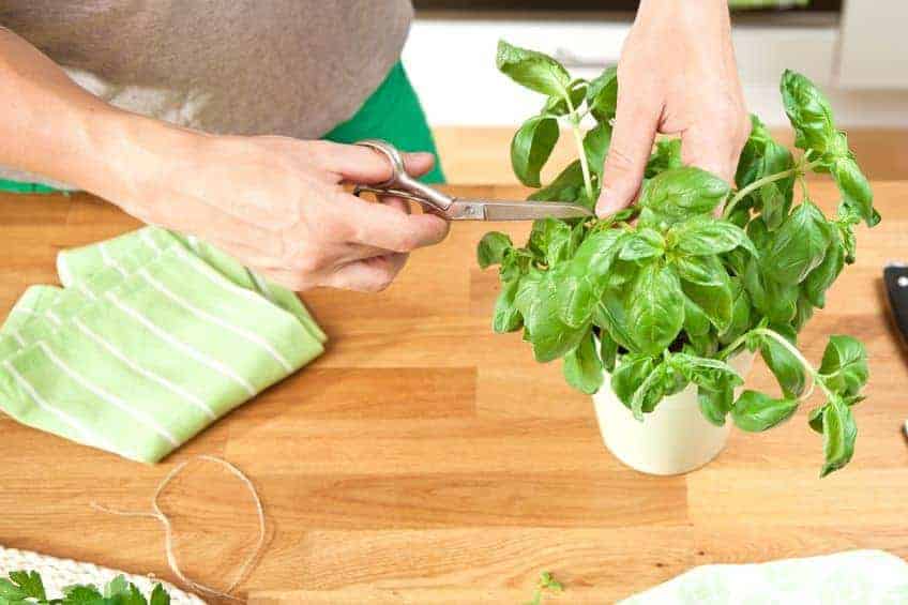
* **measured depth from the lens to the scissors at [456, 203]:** 107 centimetres
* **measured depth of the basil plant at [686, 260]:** 94 centimetres
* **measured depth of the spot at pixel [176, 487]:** 117 centimetres
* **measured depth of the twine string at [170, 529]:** 115 centimetres
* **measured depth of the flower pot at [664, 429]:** 111 centimetres
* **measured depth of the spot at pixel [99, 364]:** 123 centimetres
